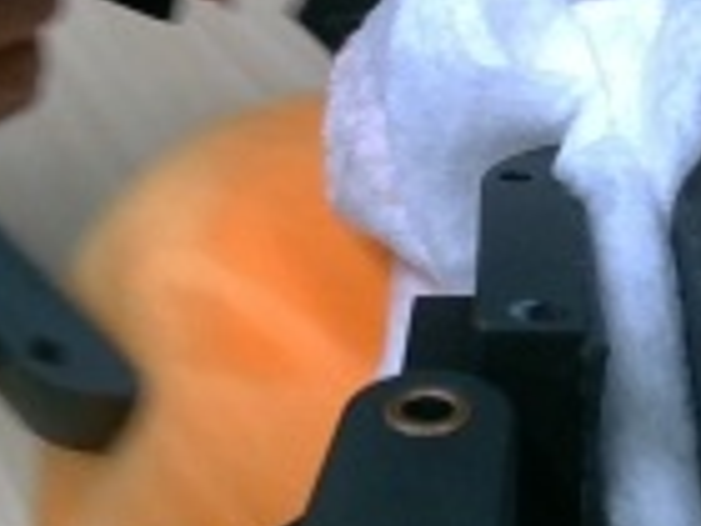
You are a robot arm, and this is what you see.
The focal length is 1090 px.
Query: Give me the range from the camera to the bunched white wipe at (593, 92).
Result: approx. 93 mm
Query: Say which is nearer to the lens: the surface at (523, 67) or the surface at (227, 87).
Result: the surface at (523, 67)
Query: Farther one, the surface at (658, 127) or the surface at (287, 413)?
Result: the surface at (287, 413)
